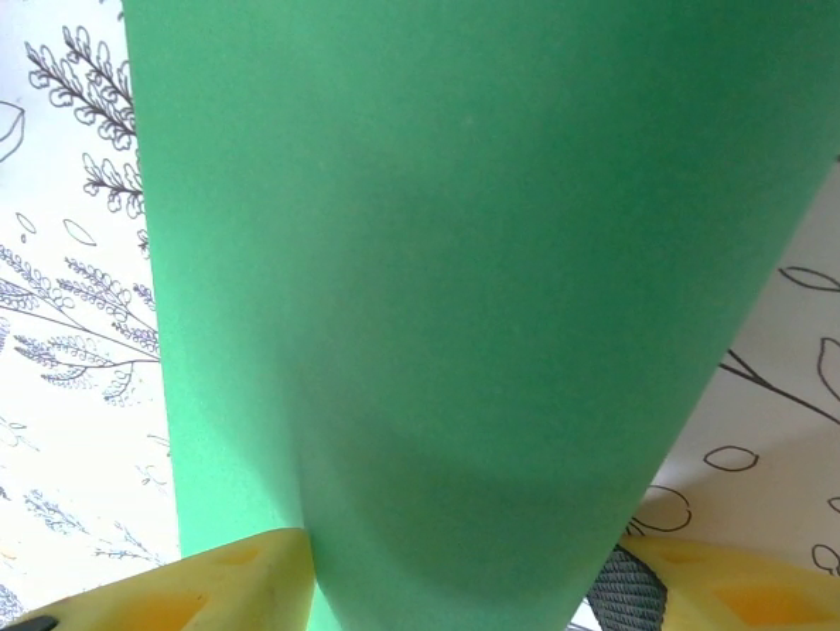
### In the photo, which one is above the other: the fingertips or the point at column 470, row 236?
the point at column 470, row 236

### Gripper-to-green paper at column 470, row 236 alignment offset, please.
0.0 centimetres to the right and 5.6 centimetres up

